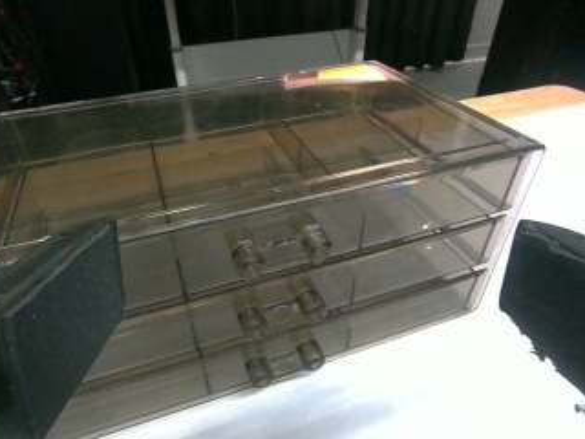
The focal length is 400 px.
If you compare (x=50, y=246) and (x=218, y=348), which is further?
(x=218, y=348)

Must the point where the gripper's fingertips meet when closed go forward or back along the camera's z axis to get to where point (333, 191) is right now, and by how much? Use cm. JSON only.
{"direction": "forward", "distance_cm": 2.8}

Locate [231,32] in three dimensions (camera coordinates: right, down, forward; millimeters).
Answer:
(-277, -847, 1778)

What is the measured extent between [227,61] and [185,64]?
0.167 metres

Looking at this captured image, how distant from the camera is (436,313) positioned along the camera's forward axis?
212 mm

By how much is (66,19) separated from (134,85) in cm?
33.3

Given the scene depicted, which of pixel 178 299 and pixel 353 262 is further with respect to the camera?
pixel 353 262

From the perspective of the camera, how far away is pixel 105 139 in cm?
20.2

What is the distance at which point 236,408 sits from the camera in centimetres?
18.1

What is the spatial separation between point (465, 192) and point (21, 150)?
0.681 feet

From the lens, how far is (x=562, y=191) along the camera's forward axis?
322 millimetres

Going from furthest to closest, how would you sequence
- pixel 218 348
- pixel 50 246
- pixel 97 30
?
pixel 97 30, pixel 218 348, pixel 50 246

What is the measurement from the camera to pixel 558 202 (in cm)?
31.1

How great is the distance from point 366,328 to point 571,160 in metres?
0.288

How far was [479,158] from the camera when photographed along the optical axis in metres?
0.159

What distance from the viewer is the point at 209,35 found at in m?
1.753

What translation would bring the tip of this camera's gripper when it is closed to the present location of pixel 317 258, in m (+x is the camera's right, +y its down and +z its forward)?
(0.004, 0.007, 0.030)

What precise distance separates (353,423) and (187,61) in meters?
1.567

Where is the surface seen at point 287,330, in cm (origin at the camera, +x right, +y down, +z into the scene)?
(-0.2, 4.8, 17.3)

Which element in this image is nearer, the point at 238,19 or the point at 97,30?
the point at 97,30

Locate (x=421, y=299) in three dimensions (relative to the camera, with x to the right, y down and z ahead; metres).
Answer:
(0.063, 0.039, 0.198)

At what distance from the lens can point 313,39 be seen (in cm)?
165.8

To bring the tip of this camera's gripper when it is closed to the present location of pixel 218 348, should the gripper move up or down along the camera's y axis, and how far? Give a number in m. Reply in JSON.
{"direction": "down", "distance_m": 0.046}

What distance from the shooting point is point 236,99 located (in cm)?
22.8

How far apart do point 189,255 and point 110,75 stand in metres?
1.590

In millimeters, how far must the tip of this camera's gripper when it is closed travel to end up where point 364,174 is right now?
49

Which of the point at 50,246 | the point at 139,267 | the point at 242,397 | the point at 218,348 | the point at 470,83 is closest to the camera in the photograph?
the point at 50,246
